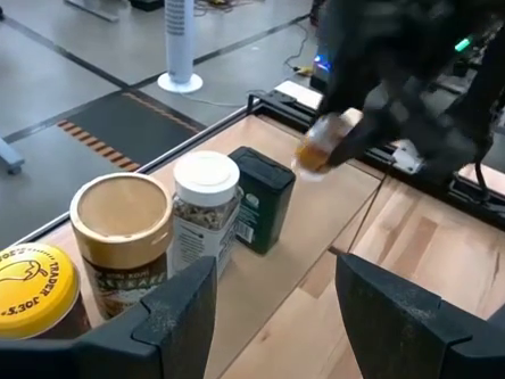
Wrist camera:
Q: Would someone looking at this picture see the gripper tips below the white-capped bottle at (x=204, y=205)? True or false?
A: true
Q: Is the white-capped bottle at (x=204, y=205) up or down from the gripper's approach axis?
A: down
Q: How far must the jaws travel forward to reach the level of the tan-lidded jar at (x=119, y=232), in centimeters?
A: 9.8
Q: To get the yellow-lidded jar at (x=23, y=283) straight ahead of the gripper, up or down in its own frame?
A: down
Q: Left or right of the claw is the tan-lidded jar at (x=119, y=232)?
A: left
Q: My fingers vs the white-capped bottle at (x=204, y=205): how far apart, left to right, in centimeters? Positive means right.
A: -3.4
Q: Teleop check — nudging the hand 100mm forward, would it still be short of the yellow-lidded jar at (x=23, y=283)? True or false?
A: false
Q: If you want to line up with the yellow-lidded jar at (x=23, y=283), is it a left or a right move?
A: left
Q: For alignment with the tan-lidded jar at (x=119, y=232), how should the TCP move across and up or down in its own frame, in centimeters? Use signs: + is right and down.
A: (-7.9, 3.1)
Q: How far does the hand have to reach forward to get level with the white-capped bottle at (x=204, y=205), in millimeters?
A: 133
